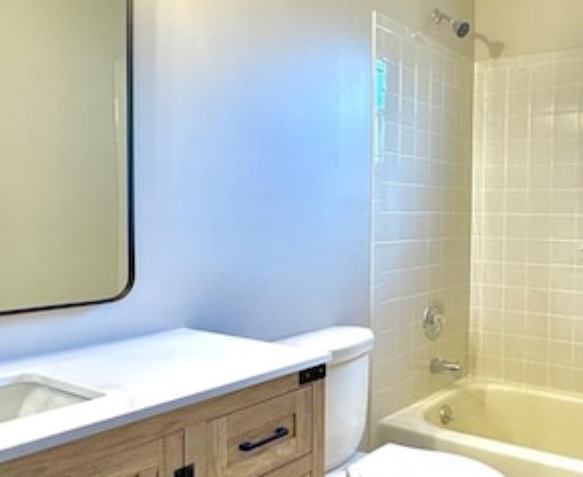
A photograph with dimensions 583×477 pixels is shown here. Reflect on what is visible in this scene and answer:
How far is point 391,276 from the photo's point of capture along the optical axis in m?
2.37

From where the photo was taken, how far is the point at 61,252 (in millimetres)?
1473

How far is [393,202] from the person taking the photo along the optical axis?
2.37 metres

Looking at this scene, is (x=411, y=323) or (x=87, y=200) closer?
(x=87, y=200)

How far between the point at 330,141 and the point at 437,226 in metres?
0.80

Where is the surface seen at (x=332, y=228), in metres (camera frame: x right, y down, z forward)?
(0.16, -0.03, 2.11)

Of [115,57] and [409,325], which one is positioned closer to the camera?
[115,57]

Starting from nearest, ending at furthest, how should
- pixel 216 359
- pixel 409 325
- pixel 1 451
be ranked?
pixel 1 451 → pixel 216 359 → pixel 409 325

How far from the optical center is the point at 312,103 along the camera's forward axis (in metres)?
2.01

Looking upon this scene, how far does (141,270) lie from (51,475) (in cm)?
69

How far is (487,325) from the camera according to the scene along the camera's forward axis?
9.40 feet

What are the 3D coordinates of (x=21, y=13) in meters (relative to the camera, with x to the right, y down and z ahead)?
(-0.55, -0.47, 1.44)

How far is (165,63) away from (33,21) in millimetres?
295

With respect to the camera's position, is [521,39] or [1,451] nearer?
[1,451]

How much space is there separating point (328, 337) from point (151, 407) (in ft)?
3.05

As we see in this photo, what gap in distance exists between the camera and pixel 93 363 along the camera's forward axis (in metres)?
1.35

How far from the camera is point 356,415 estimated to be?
1891mm

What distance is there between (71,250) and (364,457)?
1031 mm

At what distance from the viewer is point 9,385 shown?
1282mm

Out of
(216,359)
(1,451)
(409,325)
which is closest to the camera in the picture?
(1,451)

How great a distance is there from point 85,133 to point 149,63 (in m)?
0.24

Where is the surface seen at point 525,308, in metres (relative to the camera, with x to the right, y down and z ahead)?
(1.12, 0.34, 2.74)

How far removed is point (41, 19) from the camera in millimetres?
1464
